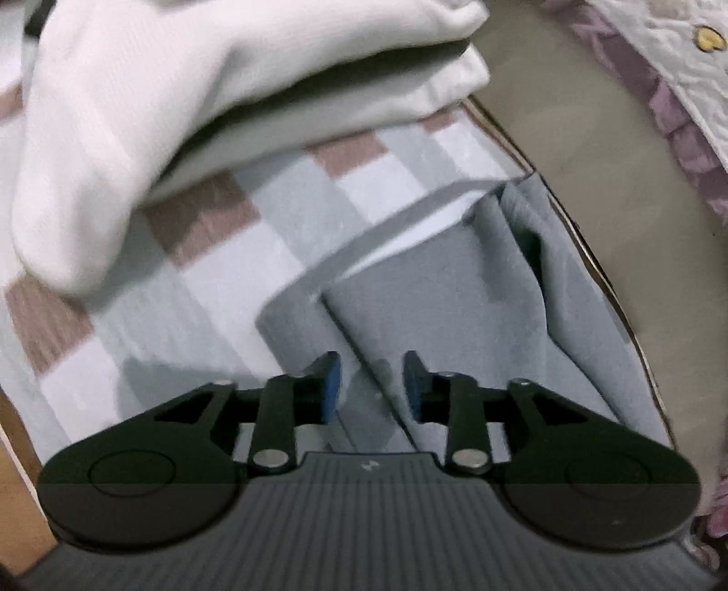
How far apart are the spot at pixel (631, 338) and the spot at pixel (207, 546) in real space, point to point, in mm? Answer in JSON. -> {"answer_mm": 551}
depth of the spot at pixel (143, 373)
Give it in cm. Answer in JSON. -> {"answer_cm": 15.5}
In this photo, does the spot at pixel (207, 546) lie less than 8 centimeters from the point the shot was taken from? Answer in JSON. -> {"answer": true}
